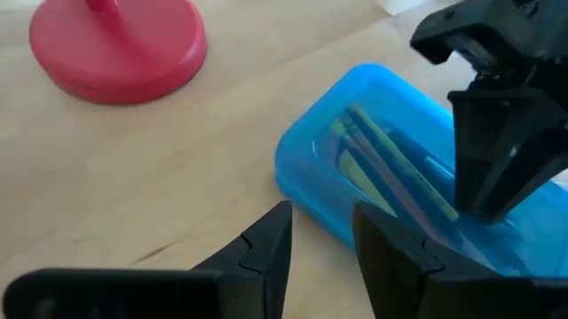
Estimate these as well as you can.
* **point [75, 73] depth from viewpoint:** 9.2 inches
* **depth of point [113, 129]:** 9.6 inches
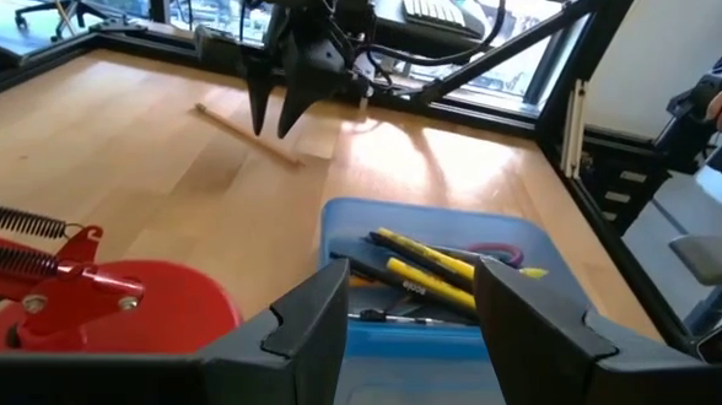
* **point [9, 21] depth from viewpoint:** 95.8 inches
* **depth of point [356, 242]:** 14.9 inches
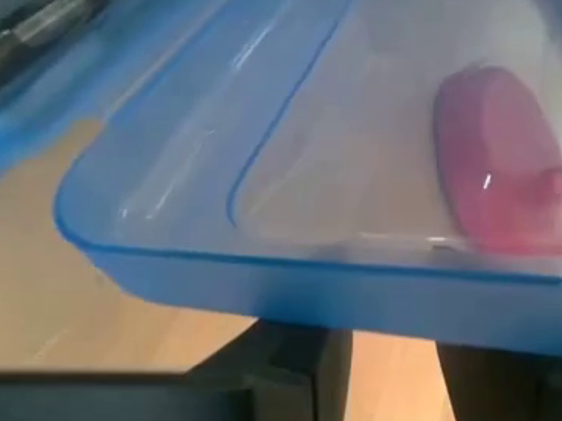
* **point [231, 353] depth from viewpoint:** 2.6 inches
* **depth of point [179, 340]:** 5.8 inches
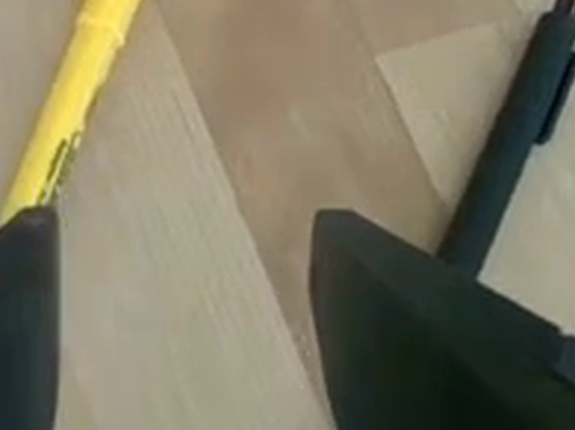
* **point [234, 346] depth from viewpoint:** 7.7 inches
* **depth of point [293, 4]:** 9.1 inches
